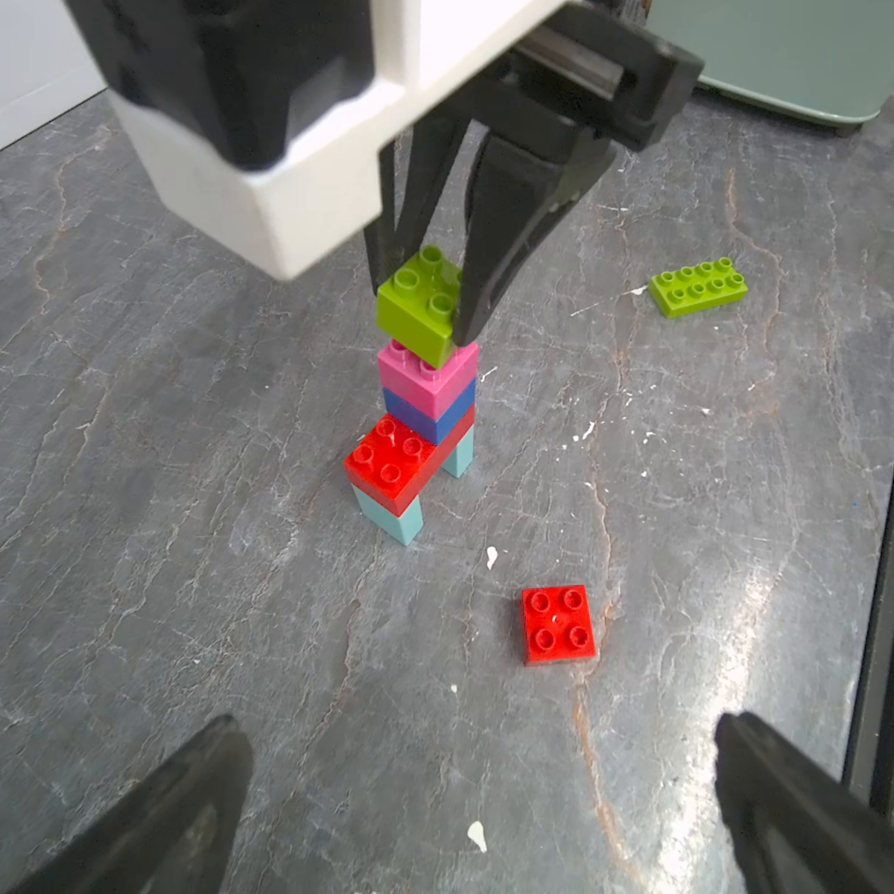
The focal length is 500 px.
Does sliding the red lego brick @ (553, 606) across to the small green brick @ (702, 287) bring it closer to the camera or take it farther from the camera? farther
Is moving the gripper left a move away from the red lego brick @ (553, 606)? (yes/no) yes
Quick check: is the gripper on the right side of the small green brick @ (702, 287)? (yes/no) no
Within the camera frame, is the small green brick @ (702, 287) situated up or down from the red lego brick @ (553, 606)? up
